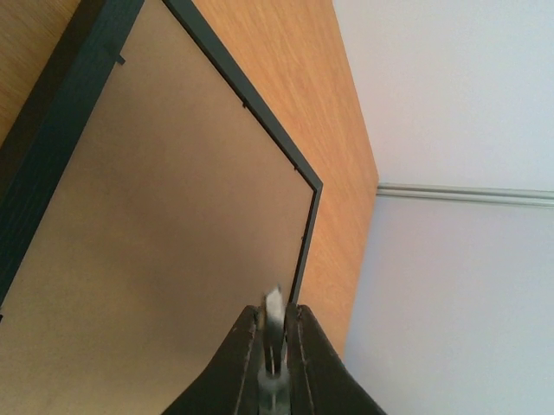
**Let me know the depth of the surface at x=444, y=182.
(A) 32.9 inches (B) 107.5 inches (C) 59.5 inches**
A

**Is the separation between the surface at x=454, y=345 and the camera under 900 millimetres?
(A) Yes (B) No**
A

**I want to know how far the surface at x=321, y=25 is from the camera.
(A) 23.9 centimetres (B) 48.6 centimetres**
B

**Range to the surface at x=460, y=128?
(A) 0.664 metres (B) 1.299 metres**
A

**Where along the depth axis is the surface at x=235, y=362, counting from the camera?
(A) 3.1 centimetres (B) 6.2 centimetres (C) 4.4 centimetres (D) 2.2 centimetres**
B

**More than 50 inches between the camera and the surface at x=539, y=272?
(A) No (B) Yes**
A

